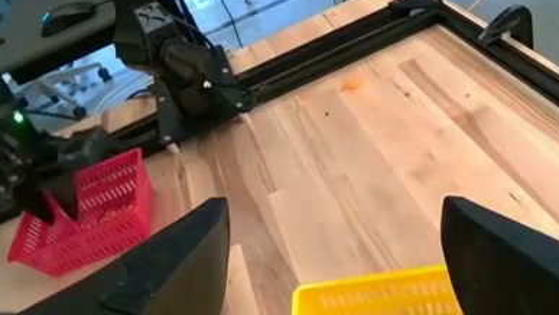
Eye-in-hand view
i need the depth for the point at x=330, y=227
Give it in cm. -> 47.0 cm
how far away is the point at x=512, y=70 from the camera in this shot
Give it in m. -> 0.535 m
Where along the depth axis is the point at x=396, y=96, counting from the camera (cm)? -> 57.9 cm
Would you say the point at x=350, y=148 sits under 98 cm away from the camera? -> yes
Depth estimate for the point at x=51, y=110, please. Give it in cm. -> 283.7 cm
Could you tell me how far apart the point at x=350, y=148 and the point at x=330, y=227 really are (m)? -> 0.113 m
